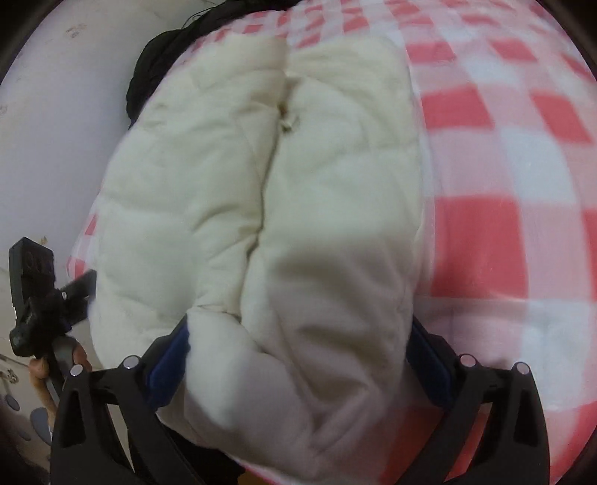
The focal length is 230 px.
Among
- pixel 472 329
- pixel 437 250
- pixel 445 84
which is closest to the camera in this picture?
pixel 472 329

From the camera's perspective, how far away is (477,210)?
0.302 feet

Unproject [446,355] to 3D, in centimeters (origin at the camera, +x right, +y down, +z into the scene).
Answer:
(5.3, 3.7, 6.4)

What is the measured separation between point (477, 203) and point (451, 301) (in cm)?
5.4

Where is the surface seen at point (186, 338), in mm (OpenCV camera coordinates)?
(-49, 38, 86)

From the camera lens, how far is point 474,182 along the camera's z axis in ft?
0.316

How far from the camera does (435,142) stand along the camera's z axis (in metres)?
0.116

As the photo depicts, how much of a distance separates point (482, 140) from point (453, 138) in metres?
0.021

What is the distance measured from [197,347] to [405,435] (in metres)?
0.104

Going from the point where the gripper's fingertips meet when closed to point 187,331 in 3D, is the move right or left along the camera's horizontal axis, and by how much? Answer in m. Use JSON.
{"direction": "left", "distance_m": 0.051}

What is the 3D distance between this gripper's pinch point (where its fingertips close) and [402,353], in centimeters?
6.3

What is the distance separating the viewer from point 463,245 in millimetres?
91

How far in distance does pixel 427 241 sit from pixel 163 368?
129 mm

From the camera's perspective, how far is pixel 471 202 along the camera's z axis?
95 millimetres

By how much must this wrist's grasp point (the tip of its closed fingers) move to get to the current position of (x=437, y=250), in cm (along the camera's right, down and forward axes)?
(6.6, -3.7, -3.1)

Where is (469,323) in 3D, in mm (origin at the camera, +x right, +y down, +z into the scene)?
(76, 32, 78)

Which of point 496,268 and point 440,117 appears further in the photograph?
point 440,117

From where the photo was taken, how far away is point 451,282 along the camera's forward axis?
90 millimetres

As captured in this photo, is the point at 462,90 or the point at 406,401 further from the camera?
the point at 462,90

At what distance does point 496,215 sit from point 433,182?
0.041 meters

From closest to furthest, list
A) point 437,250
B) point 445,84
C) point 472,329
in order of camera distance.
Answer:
point 472,329
point 437,250
point 445,84

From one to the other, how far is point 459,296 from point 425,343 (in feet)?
0.102

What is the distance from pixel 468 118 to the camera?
0.106 meters

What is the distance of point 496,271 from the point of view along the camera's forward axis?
0.256 feet

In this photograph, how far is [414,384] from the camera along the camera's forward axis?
0.269ft

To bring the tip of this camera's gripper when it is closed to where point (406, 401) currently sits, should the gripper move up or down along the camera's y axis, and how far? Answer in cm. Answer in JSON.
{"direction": "down", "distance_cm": 3.2}

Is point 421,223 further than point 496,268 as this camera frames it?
Yes
